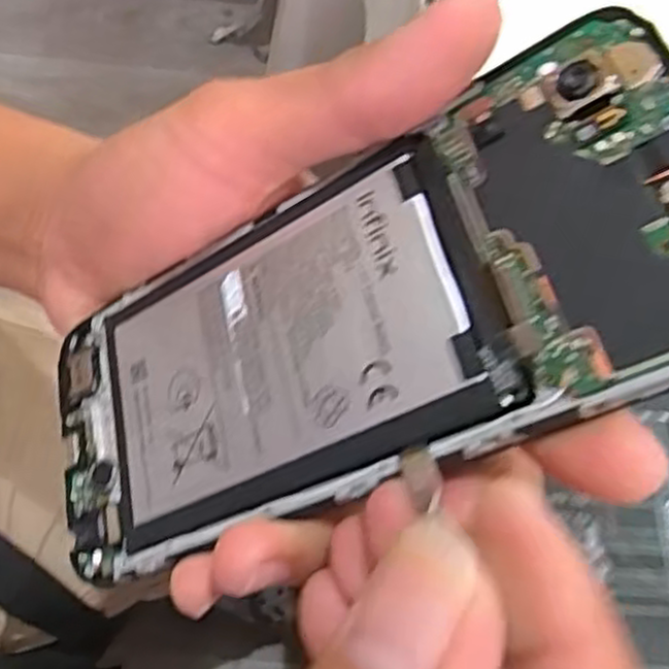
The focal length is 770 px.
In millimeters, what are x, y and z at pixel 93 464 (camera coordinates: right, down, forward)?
(-63, 34, 194)

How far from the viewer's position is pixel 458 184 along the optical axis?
0.539 feet

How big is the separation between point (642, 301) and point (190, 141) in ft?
0.333

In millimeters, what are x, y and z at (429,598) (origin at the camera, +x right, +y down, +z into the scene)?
(12, 35, 105)

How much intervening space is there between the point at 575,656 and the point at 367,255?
0.284ft

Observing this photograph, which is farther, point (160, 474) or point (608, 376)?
point (160, 474)

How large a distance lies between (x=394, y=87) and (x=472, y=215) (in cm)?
3.0

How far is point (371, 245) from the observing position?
0.168 metres

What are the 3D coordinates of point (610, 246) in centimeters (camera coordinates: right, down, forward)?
(4.7, -1.5, 14.4)

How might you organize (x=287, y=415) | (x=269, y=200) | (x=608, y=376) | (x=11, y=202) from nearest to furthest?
1. (x=608, y=376)
2. (x=287, y=415)
3. (x=269, y=200)
4. (x=11, y=202)

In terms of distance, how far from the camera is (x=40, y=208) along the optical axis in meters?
0.219

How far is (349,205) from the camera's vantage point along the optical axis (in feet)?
0.572

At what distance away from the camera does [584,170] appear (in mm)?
151

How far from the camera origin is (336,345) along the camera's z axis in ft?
0.541

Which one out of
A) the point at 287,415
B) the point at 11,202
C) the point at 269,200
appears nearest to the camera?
the point at 287,415

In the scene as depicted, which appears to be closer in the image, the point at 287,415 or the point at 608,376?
the point at 608,376

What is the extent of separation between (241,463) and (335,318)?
38mm

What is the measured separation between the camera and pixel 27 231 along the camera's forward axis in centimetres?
22.3

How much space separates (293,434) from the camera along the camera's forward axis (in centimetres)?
16.3

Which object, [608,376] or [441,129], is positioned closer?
[608,376]

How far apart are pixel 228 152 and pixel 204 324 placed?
0.042 meters

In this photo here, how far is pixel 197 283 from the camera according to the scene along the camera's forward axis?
0.629 feet
